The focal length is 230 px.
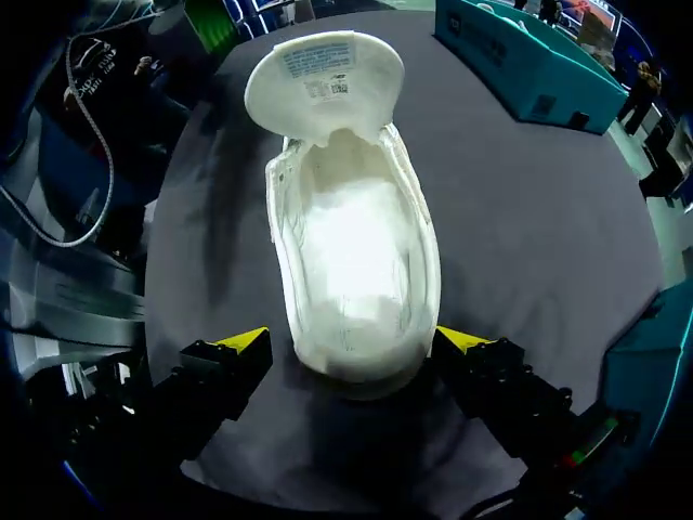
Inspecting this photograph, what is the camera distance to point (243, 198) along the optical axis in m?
0.253

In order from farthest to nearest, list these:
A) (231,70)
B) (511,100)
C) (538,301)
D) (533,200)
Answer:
1. (231,70)
2. (511,100)
3. (533,200)
4. (538,301)

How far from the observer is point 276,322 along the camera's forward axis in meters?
0.203

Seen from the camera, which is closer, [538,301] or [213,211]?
[538,301]

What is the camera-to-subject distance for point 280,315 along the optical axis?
20.4cm

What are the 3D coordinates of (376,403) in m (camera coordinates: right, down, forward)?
(0.022, 0.136, 0.168)

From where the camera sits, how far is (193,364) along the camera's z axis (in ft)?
0.196

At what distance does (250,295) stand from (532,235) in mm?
303

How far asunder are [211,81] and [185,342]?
25.04 inches

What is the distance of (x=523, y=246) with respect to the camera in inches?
7.38

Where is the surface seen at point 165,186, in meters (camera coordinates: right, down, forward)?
(-0.332, -0.111, 0.298)

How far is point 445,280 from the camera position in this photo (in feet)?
0.631

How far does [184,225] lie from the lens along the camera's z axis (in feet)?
0.850

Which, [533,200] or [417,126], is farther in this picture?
[417,126]

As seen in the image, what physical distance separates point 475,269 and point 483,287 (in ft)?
0.062

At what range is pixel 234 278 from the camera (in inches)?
8.76

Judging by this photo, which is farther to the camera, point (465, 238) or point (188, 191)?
point (188, 191)

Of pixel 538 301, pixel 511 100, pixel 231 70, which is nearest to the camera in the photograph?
pixel 538 301

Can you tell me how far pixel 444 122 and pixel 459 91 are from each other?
0.097 meters

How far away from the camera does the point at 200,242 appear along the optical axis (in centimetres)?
24.5

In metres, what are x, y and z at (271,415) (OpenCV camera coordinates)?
(-0.080, 0.166, 0.174)

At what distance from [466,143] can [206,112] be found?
492mm

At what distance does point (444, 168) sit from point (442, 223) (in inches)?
2.68
